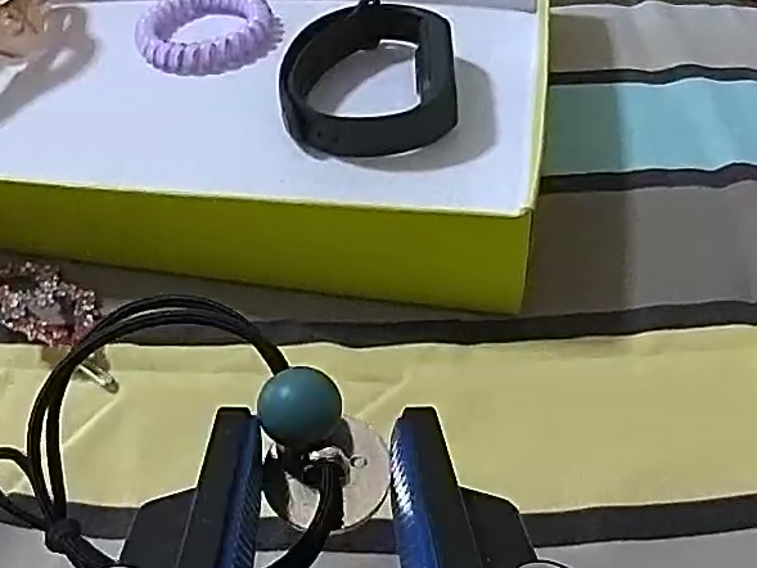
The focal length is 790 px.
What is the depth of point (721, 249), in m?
0.19
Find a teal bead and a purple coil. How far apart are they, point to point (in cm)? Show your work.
Teal bead: pixel (298, 402), depth ≈ 11.7 cm
Purple coil: pixel (184, 8), depth ≈ 29.8 cm
Gap in the image plane ≈ 12.4 cm
Depth gap = 29.8 - 11.7 = 18.1 cm
Total distance = sqrt(gap in the image plane^2 + depth gap^2) = sqrt(12.4^2 + 18.1^2) = 21.9 cm
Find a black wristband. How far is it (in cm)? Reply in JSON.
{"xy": [348, 31], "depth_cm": 25.7}
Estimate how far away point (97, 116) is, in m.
0.26
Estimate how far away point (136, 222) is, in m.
0.19
